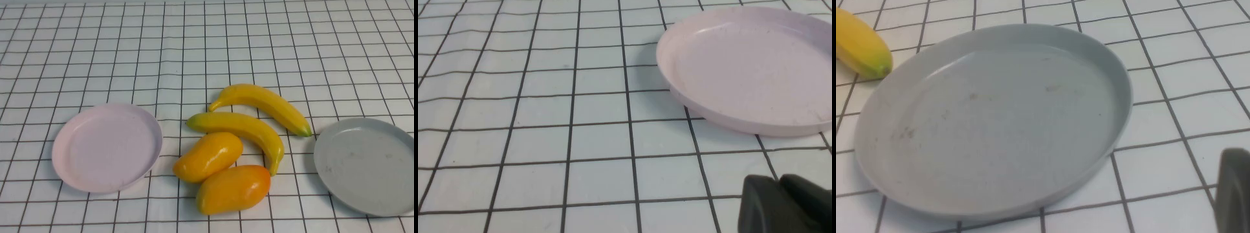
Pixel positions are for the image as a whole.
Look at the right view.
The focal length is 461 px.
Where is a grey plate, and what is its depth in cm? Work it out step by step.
Location: (997, 115)
Endpoints: (856, 155), (1131, 91)
Size in the image = √((1131 - 856)² + (155 - 91)²) = 282 px
True size ≈ 18.9 cm
Depth = focal length × true size / size in the image = 461 × 18.9 / 282 = 30.9 cm
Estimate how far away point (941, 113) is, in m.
0.35
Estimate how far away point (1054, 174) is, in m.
0.30
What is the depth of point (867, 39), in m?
0.38
